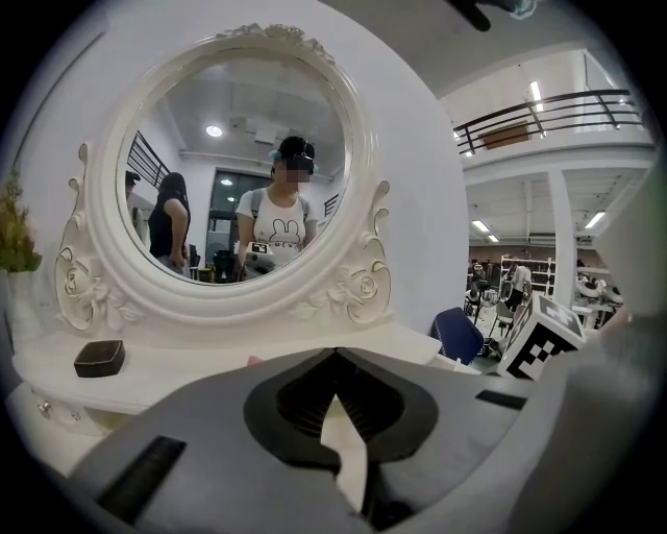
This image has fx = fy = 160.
> Give me the depth of the point at (x=268, y=372). In millimetres, please. Just the number.
64
> What's the depth to the point at (x=369, y=379) in millimetres? Just the number.
65
> Depth of the point at (x=373, y=379) from the viewer in millimetres? Just the number.
63
> What's the distance from my viewpoint to the point at (x=362, y=164) in millimetres? Just the number.
280
